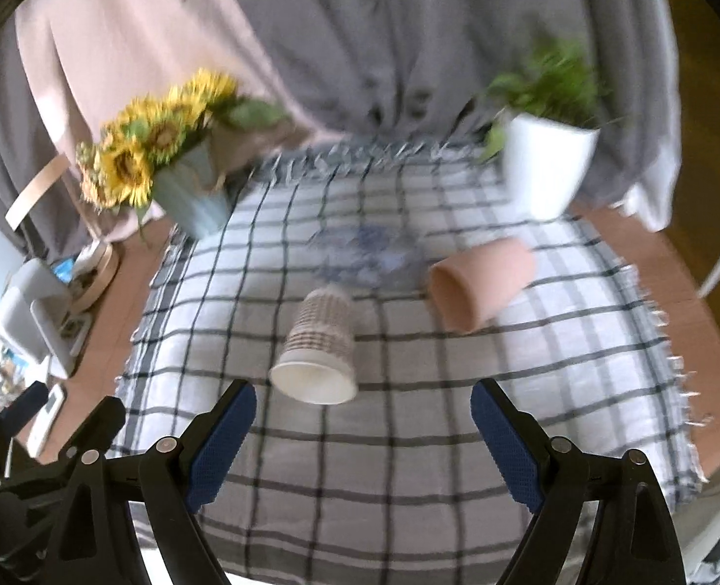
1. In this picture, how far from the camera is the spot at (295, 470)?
23 centimetres
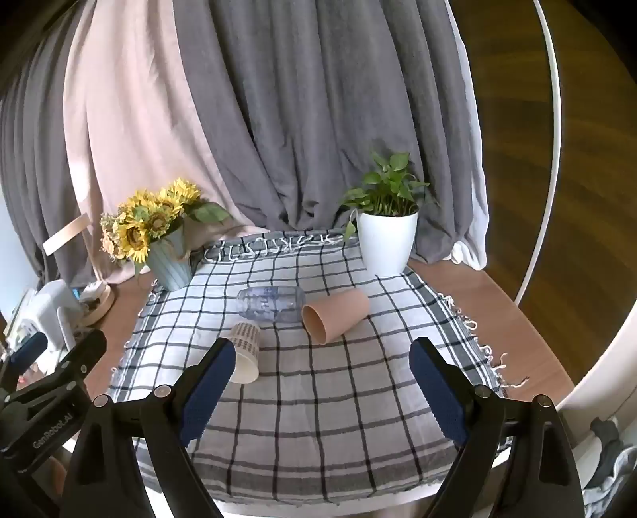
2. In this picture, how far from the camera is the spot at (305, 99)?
45 centimetres
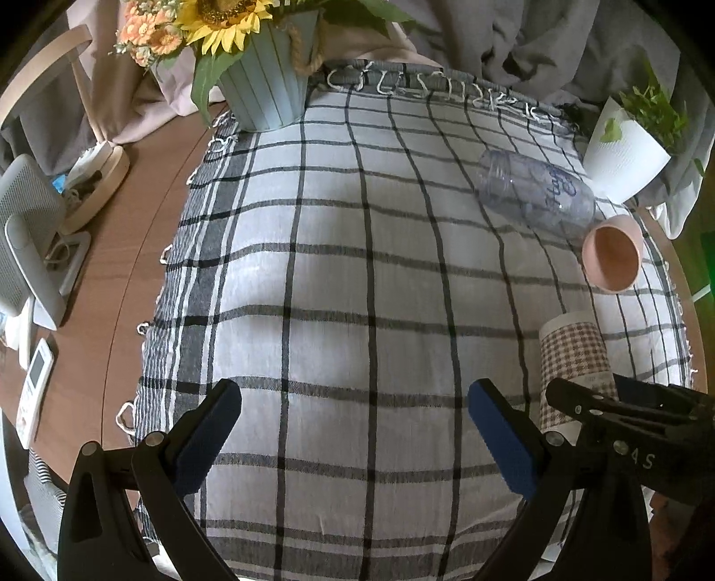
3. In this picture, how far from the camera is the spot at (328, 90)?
34 centimetres
